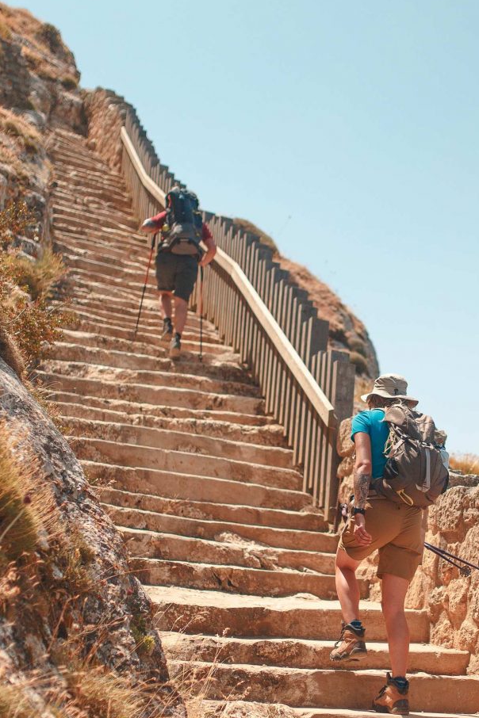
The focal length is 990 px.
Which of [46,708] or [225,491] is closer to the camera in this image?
[46,708]

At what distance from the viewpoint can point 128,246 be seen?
44.8 ft

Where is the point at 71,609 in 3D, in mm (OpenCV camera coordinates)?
(-593, 887, 3537)

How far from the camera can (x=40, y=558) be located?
11.4 ft

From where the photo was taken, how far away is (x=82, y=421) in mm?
7519

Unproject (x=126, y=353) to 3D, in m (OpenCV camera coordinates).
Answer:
(-1.04, -0.05, 9.26)

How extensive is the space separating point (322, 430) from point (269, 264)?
2613 mm

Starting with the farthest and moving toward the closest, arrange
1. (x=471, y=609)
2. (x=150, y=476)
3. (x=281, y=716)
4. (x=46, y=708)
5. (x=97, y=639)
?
(x=150, y=476) → (x=471, y=609) → (x=281, y=716) → (x=97, y=639) → (x=46, y=708)

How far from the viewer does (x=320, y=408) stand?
7754mm

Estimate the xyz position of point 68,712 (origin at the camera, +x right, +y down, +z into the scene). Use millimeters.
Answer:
(-506, 1051, 2959)

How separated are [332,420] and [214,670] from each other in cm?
300

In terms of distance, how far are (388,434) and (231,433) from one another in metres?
3.17

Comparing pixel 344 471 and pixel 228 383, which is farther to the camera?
pixel 228 383

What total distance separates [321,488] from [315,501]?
12cm

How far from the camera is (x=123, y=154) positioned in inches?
736

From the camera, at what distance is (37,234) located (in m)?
11.1

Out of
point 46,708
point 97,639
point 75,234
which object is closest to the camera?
point 46,708

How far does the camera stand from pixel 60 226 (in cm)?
1341

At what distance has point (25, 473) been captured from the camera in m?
3.69

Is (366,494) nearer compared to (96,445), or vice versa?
(366,494)

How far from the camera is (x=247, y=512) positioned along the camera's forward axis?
23.6 ft

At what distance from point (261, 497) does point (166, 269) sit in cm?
314

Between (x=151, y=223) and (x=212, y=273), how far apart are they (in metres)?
1.39
